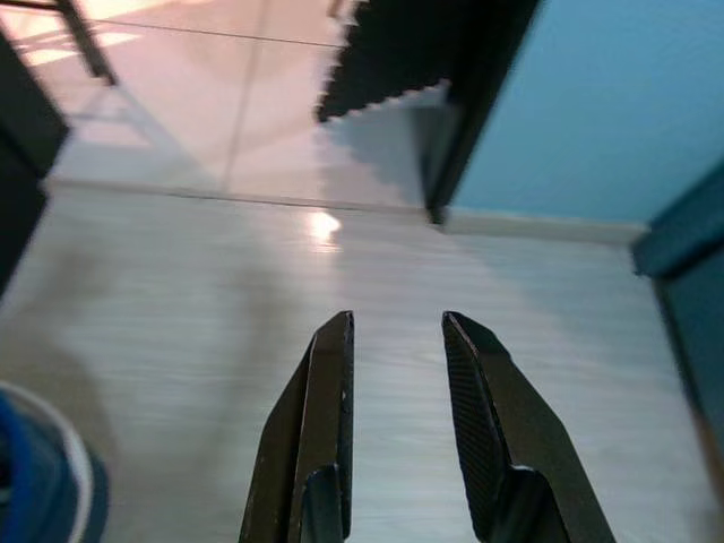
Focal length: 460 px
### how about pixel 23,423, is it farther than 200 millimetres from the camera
Yes

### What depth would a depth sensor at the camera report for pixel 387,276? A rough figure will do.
About 883 millimetres

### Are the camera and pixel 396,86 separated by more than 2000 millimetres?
No

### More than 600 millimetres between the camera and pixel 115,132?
Yes

